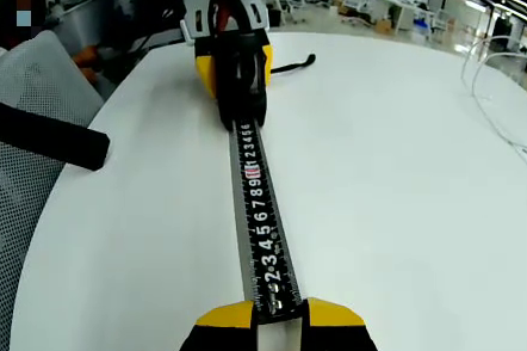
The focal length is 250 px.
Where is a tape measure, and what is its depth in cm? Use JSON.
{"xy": [276, 295], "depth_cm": 11.5}
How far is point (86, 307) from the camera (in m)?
0.107
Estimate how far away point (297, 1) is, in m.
4.157
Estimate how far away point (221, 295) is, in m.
0.127
